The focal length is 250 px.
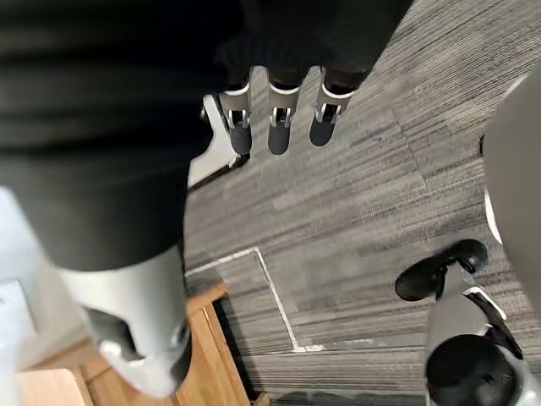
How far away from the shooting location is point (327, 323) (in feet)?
2.308

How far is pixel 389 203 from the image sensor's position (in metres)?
0.597

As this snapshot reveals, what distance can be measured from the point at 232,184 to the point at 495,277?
66.4cm

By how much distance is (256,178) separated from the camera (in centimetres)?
73.5

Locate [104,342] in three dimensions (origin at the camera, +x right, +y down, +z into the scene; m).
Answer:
(-0.041, 0.034, 0.066)

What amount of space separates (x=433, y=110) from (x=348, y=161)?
7.81 inches

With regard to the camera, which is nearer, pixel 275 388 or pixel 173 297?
pixel 173 297

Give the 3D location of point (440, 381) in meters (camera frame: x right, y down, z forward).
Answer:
(0.189, 0.180, 0.270)

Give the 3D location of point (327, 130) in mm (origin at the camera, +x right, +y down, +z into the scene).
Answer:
(41, -52, 163)

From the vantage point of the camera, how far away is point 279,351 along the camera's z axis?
0.793m

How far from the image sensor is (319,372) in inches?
29.21

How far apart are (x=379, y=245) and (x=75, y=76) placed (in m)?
0.662

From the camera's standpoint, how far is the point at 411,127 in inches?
22.25

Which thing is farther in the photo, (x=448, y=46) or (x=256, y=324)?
(x=256, y=324)

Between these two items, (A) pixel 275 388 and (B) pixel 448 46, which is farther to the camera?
(A) pixel 275 388

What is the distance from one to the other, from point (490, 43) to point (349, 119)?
295 mm

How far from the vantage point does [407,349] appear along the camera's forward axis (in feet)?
2.032

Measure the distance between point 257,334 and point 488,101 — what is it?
2.743 ft

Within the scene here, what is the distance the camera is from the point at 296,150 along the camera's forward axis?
0.675 m

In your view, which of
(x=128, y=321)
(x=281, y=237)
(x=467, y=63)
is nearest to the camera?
(x=128, y=321)

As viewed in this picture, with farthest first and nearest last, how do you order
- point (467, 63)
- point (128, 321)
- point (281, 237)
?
1. point (281, 237)
2. point (467, 63)
3. point (128, 321)

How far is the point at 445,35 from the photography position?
1.724 feet

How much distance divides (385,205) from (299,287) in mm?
317
